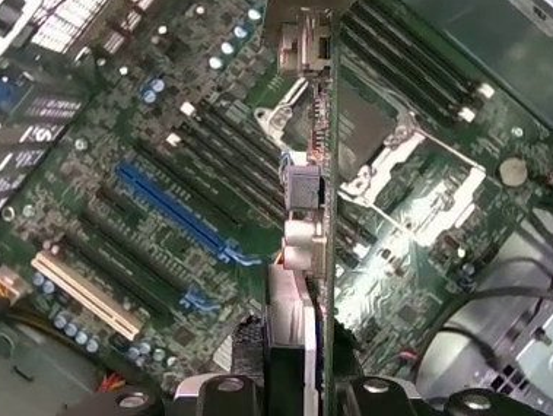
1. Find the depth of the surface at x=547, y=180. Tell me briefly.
Roughly 0.391 meters from the viewpoint.
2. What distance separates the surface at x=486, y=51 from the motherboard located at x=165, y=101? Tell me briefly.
They're about 0.212 meters apart.
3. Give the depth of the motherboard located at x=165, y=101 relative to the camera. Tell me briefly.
Around 0.383 meters.
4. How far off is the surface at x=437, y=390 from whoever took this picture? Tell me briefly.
About 0.436 meters.
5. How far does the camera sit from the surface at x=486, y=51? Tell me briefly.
I'd say 0.363 meters.
